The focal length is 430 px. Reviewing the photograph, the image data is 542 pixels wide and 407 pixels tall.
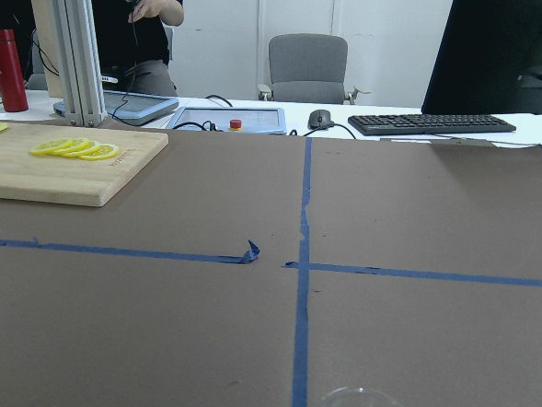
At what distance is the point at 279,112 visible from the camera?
45.98 inches

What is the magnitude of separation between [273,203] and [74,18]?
0.456m

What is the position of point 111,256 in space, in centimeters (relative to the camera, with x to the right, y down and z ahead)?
(-15.3, 5.1, 40.9)

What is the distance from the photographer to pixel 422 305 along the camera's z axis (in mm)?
362

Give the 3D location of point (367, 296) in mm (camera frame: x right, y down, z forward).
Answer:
(84, 80, 370)

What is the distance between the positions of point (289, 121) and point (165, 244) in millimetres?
850

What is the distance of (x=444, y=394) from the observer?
282 mm

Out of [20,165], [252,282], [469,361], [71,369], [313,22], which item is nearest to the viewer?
[71,369]

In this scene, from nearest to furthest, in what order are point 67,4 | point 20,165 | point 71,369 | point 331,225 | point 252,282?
point 71,369 → point 252,282 → point 331,225 → point 20,165 → point 67,4

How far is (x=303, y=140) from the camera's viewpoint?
29.21 inches

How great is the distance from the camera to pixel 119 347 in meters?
0.307

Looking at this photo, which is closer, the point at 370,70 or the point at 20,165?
the point at 20,165

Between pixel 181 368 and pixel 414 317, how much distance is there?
18.8 cm

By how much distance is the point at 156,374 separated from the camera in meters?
0.288

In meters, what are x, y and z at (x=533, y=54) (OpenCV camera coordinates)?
(0.475, -0.269, 0.771)

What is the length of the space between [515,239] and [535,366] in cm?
19.2

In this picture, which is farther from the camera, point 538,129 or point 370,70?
point 370,70

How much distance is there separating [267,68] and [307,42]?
347 millimetres

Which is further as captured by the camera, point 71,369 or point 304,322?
point 304,322

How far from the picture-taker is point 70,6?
0.663 metres

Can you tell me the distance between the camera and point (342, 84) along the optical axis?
7.889 ft

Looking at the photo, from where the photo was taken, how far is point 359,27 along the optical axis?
2447mm

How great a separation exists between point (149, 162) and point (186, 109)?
0.600 m
